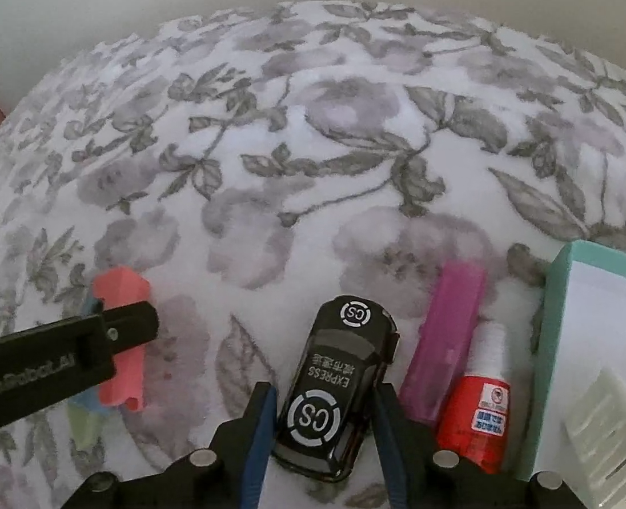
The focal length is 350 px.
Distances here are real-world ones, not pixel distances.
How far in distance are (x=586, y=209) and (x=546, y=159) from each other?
0.120 ft

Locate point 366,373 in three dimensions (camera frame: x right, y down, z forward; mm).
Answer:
(18, 39, 110)

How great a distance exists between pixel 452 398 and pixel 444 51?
252 millimetres

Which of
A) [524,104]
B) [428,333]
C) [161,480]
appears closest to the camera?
[161,480]

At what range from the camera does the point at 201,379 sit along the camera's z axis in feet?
0.480

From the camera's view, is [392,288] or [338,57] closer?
[392,288]

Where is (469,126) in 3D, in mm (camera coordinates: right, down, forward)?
(89, -76, 180)

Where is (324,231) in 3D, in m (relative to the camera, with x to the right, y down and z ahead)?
(0.005, -0.011, 0.170)

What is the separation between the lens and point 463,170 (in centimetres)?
17.3

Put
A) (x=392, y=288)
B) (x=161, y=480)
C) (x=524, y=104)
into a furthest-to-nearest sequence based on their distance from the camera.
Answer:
(x=524, y=104)
(x=392, y=288)
(x=161, y=480)

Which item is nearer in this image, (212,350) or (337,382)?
(337,382)

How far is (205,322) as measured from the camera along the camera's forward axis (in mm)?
160

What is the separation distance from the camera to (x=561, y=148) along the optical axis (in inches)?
6.22

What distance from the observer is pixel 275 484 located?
0.390 feet

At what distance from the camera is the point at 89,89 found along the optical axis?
35.5 cm

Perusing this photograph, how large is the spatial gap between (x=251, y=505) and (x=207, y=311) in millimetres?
107

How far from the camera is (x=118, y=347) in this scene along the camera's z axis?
0.125 meters

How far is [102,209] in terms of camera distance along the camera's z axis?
0.714 ft

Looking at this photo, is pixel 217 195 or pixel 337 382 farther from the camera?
pixel 217 195

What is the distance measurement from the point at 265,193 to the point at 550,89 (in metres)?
0.221

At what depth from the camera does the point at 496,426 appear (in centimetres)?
9.9

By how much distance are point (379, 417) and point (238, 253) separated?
0.354 ft

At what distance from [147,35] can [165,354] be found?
1.576ft
